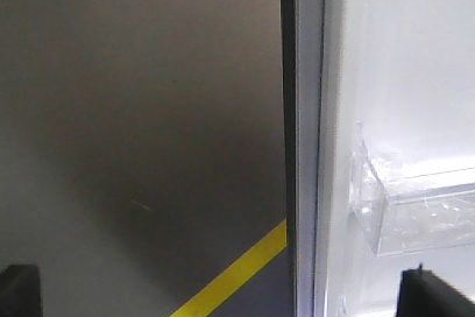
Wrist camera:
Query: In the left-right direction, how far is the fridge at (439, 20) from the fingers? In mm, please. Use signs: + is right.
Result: 132
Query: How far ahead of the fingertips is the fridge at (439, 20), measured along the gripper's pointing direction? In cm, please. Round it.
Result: 26
